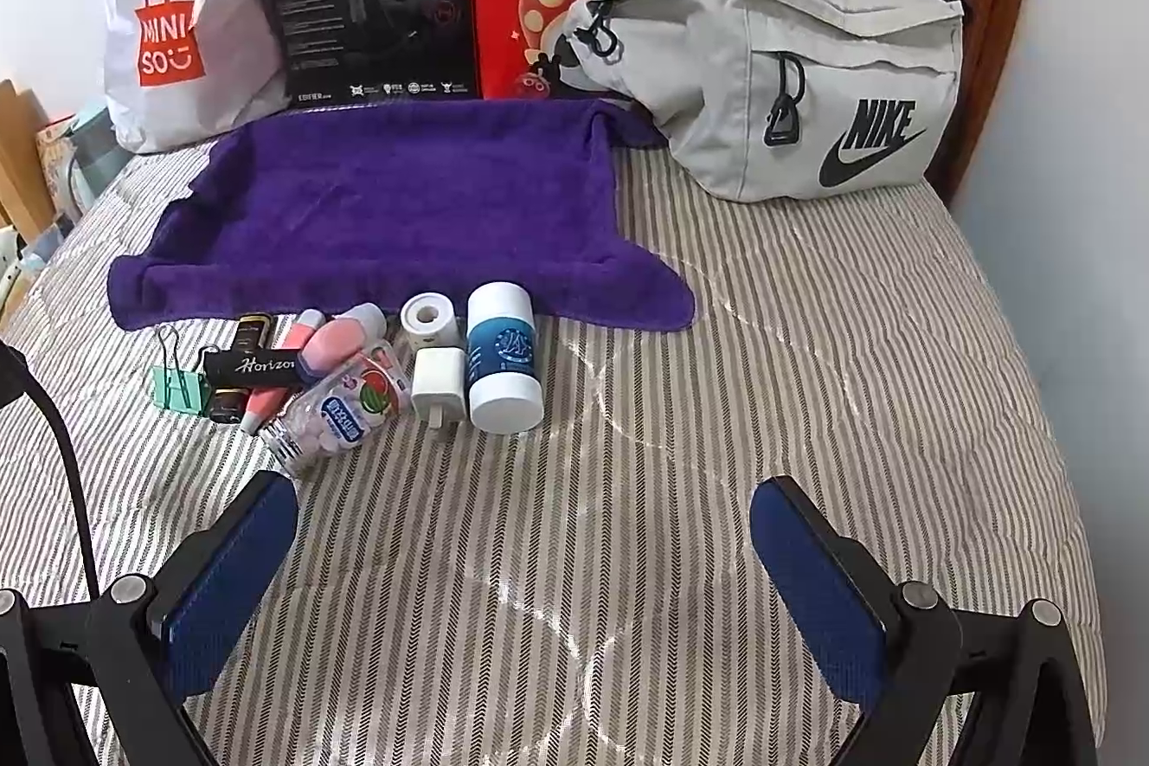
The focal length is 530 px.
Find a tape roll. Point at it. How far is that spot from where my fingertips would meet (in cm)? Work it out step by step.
Where the fingertips would meet: pixel (528, 469), depth ≈ 12.9 cm
Tape roll: pixel (430, 319), depth ≈ 29.0 cm
Forward = object depth - fingertip depth = 29.0 - 12.9 = 16.1 cm
Right of the fingertips ≈ -5.2 cm
Down from the fingertips ≈ -3.8 cm
Total distance = √(forward² + right² + down²) = √(16.1² + (-5.2)² + (-3.8)²) = 17.3 cm
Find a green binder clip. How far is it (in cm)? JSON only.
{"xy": [179, 386], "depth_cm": 27.2}
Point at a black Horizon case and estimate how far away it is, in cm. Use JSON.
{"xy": [255, 367], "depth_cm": 26.5}
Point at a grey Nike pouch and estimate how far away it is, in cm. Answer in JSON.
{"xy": [783, 81], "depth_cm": 30.4}
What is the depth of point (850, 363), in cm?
28.5
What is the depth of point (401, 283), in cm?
30.0
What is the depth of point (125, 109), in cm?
44.4
